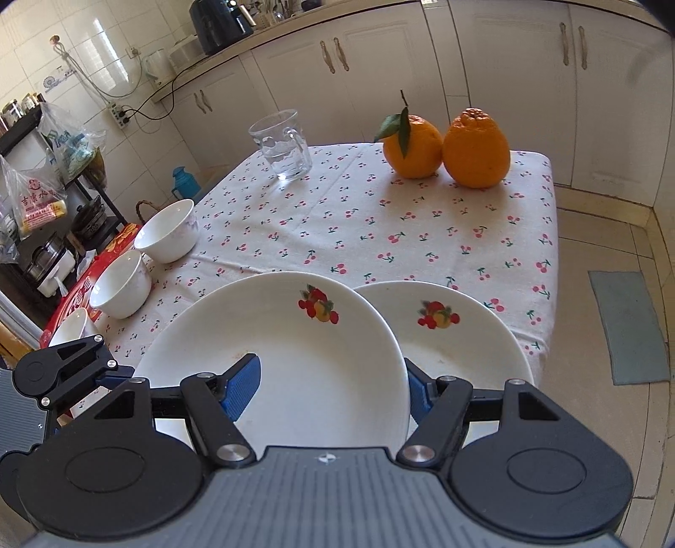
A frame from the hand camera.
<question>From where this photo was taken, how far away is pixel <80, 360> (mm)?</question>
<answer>173 millimetres.</answer>
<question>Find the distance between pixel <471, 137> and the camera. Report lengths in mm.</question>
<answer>272 millimetres.</answer>
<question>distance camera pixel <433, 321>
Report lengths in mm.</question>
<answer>212 millimetres.</answer>
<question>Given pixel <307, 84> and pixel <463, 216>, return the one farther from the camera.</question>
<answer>Pixel <307, 84>.</answer>
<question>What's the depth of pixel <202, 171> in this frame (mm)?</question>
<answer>1828 millimetres.</answer>
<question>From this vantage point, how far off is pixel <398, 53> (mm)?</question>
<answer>812 millimetres.</answer>
